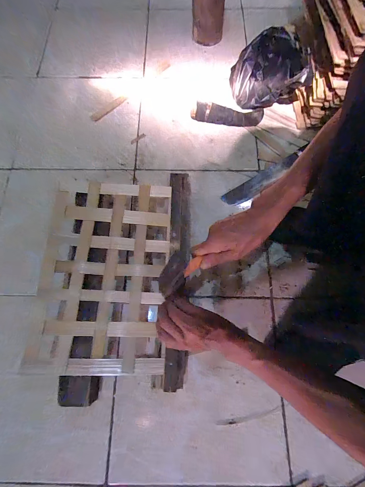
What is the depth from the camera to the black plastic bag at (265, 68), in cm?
57.8
